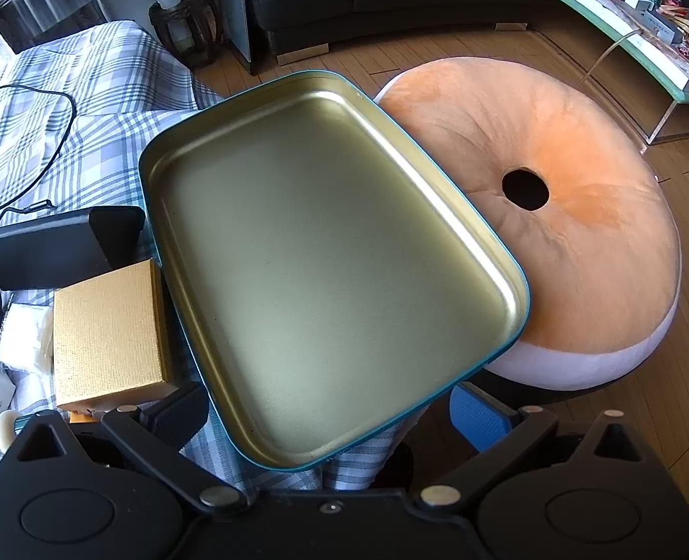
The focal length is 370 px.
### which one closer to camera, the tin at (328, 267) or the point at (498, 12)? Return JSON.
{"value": "tin at (328, 267)"}

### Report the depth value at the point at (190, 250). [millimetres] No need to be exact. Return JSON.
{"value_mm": 277}

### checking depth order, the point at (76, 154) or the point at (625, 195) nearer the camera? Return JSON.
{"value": "point at (625, 195)"}

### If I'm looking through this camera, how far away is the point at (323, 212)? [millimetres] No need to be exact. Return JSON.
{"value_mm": 289}

